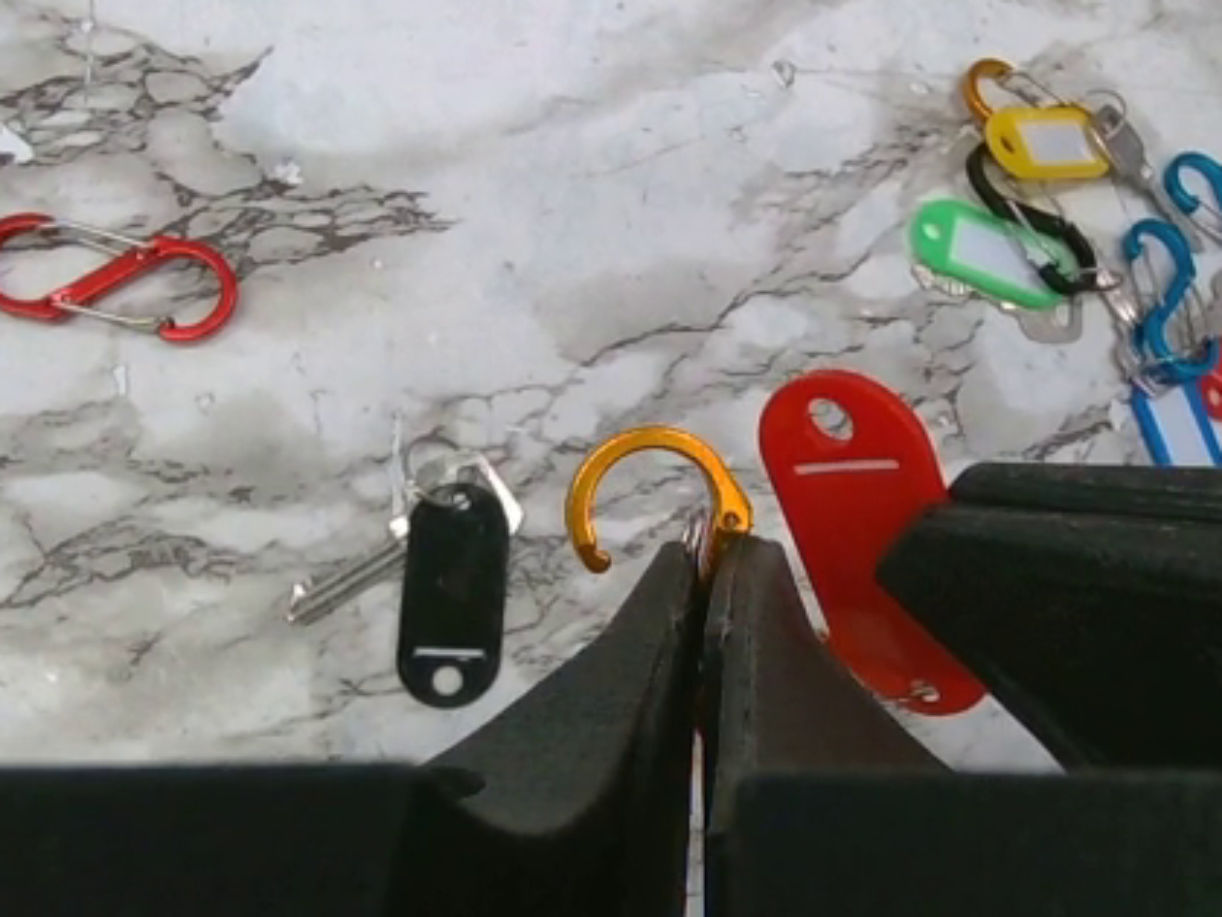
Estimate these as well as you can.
Suppose the red S-clip at column 135, row 257 and the red tag at column 853, row 475 swapped positions. From the camera's view, which side of the red tag at column 853, row 475 would the red S-clip at column 135, row 257 sit on, left or right? -> Right.
To blur out the red S-clip at column 135, row 257 for privacy, which half of the image can stay sharp, left or right? -> Right.
If y increases upward from the bottom of the image, is the y of the black oblong plastic tag at column 452, row 615 minus the y of the red tag at column 853, row 475 positive or negative? -> Negative.
Looking at a see-through print of this image from the printed side, is the red tag at column 853, row 475 to the left or right of the black oblong plastic tag at column 452, row 615? -> Right.
If a flash went off at the camera, which object would its light reach first, the black oblong plastic tag at column 452, row 615 or the red tag at column 853, row 475? -> The red tag.
